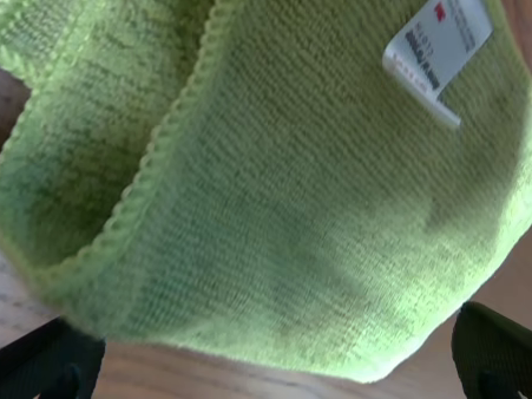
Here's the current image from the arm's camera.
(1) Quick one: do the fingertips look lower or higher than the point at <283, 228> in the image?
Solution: The fingertips are lower in the image.
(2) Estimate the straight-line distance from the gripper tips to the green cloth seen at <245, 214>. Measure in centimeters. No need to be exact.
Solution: The gap is 3 centimeters.
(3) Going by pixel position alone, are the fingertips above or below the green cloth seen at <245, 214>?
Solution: The fingertips appear below the green cloth seen at <245, 214> in the camera image.
